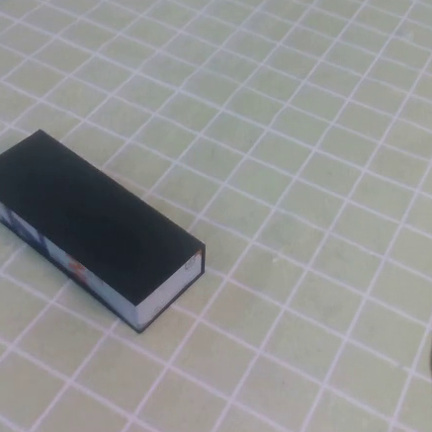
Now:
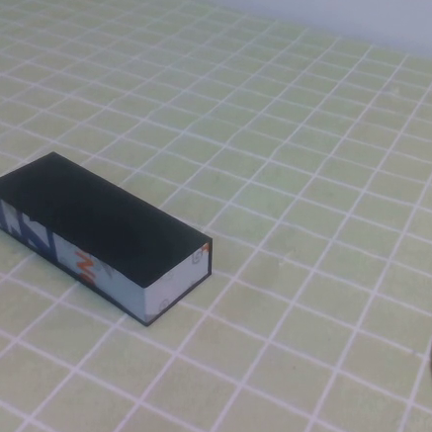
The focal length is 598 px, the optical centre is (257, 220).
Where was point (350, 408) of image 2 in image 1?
[333, 427]
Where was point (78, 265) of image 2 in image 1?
[70, 266]
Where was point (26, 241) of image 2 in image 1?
[16, 231]
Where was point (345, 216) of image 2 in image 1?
[343, 201]
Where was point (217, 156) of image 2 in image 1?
[214, 123]
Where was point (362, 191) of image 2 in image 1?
[363, 170]
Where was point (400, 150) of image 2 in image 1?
[407, 117]
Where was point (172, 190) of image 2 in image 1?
[166, 166]
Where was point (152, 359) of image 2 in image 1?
[145, 370]
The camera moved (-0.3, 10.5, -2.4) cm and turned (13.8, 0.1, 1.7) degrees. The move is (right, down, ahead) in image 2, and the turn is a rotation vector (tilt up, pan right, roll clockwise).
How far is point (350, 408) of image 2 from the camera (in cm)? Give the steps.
Match in image 1: (333, 427)
Lens distortion: small
With the camera's turn undone = (333, 427) rotated by (-13.8, -0.1, -1.7) degrees = (351, 604)
Parallax in y = 604 - 408 = 196 px
Pixels from centre = 604 - 220 = 384 px
Depth = (focal length * move down - pixels from centre * move ahead) / parallax = (598 * 10.5 - 384 * (-2.4)) / 196 = (6279 - (-921.6)) / 196 = 7200.6 / 196 = 36.7 cm
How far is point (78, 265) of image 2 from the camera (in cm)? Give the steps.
Match in image 1: (70, 266)
Lens distortion: small
With the camera's turn undone = (70, 266) rotated by (-13.8, -0.1, -1.7) degrees = (63, 423)
Parallax in y = 423 - 265 = 158 px
Pixels from centre = 423 - 220 = 203 px
Depth = (focal length * move down - pixels from centre * move ahead) / parallax = (598 * 10.5 - 203 * (-2.4)) / 158 = (6279 - (-487.2)) / 158 = 6766.2 / 158 = 42.8 cm
